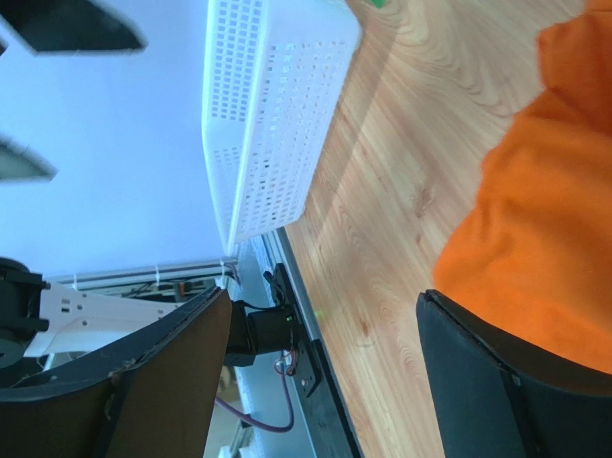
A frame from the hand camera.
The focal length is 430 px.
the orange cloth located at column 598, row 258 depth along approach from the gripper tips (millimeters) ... 12
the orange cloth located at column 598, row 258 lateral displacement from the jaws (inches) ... right: 4.0
